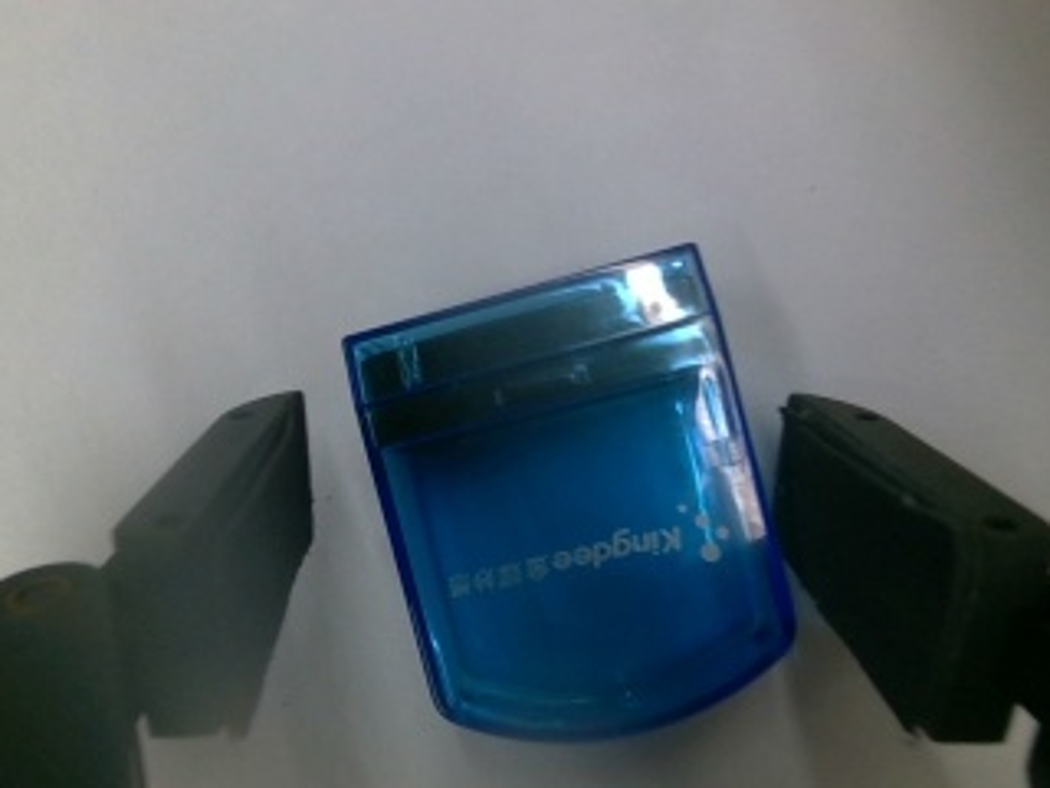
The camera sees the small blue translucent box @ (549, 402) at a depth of 9 cm.
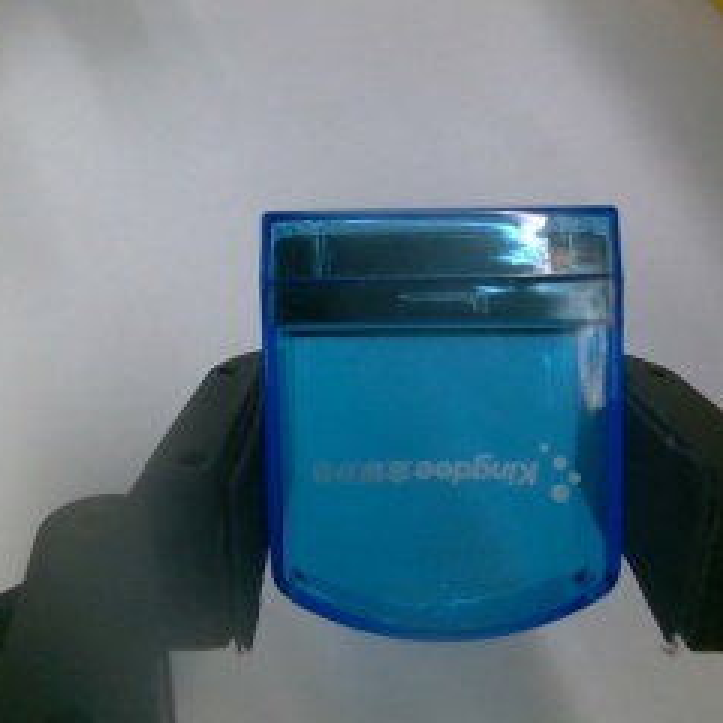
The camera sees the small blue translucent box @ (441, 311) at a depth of 7 cm.
